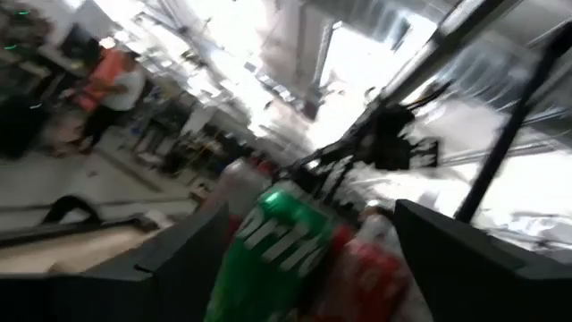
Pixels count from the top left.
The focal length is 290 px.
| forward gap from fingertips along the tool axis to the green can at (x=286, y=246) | 80 mm |
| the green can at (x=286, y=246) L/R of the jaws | left |
